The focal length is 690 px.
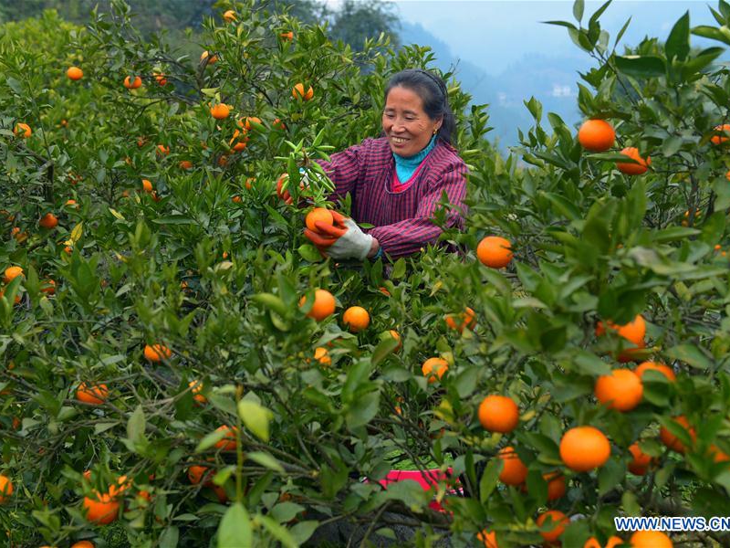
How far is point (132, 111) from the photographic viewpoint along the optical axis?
3.84 m

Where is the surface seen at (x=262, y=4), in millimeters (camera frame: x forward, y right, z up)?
(3809, -566, 1487)

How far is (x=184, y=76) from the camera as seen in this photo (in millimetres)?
3936

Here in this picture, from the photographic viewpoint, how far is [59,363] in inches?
61.1

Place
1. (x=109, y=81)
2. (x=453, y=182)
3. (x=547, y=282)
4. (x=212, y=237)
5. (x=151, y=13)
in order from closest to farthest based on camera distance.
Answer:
(x=547, y=282)
(x=212, y=237)
(x=453, y=182)
(x=109, y=81)
(x=151, y=13)

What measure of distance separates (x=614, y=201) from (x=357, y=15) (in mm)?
31576

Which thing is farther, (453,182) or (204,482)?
(453,182)

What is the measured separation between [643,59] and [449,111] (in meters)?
1.53

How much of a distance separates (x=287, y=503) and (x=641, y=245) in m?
0.72

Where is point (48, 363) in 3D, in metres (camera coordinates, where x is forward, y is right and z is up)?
(1.45, -0.67, -0.19)

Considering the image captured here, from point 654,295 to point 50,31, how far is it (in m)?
7.99

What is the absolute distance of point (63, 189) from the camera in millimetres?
2856

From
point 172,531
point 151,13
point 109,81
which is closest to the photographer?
point 172,531

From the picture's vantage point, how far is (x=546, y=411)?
131 cm

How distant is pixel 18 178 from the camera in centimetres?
258

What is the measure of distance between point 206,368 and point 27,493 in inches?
23.1

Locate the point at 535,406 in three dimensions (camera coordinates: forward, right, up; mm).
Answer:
(1313, 320, -250)

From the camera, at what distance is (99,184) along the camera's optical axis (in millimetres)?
3015

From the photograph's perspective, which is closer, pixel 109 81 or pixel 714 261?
pixel 714 261

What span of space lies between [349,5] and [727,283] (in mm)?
32196

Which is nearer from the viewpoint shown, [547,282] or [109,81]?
[547,282]

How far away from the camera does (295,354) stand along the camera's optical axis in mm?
1267

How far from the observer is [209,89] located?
3.08 metres
